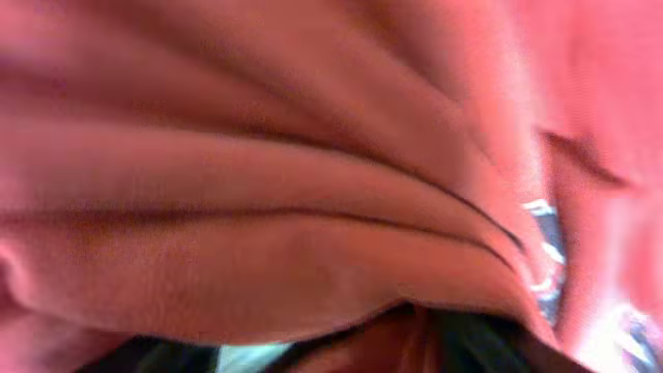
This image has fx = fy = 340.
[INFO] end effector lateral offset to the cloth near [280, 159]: 0.01 meters left
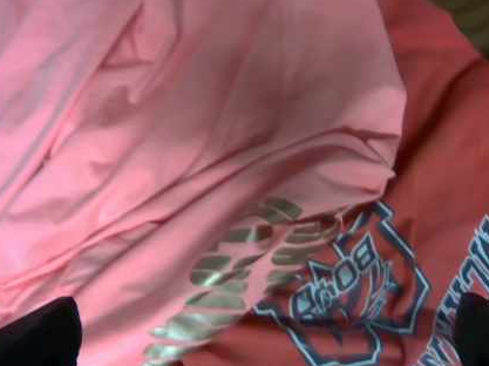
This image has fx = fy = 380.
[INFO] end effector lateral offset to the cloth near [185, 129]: 0.06 meters left
